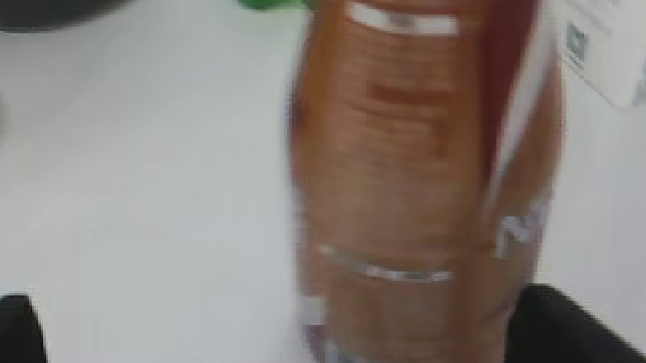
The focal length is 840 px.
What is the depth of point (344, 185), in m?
0.138
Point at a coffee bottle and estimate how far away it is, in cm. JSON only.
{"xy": [431, 132], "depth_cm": 12.9}
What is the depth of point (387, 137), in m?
0.130
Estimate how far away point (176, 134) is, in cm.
25.6
